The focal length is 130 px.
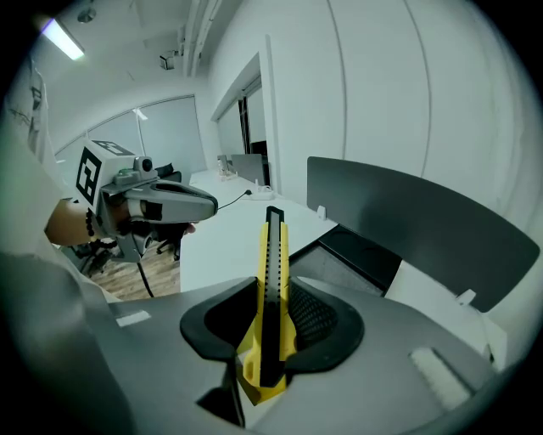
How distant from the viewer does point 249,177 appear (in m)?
1.173

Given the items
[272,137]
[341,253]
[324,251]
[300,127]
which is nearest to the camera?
[341,253]

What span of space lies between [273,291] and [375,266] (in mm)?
257

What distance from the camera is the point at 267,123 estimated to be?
75.1cm

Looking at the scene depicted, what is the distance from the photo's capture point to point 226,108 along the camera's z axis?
1.619 m

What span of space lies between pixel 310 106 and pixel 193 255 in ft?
2.653

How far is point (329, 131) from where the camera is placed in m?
0.470

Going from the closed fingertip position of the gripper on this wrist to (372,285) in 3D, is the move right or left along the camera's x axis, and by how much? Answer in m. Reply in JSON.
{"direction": "right", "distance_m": 0.213}

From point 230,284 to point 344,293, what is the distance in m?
0.083

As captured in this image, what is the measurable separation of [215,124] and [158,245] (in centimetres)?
254.5

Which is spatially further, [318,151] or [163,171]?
[163,171]

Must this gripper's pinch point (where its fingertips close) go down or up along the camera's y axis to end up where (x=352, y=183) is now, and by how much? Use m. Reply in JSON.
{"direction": "up", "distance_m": 0.153}

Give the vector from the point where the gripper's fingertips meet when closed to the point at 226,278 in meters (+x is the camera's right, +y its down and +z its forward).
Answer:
(-0.121, 0.123, 0.220)

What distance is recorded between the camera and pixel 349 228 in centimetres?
43.3

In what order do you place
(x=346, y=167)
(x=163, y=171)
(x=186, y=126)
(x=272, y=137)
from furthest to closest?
(x=186, y=126)
(x=163, y=171)
(x=272, y=137)
(x=346, y=167)

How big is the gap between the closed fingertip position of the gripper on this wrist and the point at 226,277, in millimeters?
281

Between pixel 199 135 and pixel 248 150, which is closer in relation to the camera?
pixel 248 150

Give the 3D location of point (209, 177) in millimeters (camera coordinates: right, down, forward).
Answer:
(-914, -549, 1689)

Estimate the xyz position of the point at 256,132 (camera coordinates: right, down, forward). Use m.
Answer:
(-0.180, -0.923, 1.271)

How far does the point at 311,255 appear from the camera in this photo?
0.302 meters

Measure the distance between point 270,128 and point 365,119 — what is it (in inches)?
23.20

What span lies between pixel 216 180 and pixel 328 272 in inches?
58.68

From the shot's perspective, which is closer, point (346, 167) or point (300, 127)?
point (346, 167)

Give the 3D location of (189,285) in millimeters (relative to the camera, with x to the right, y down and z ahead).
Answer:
(-240, 201, 306)

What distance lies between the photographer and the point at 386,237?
0.319m

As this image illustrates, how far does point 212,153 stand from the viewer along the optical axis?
2451 millimetres

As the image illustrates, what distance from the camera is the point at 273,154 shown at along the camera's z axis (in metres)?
0.820
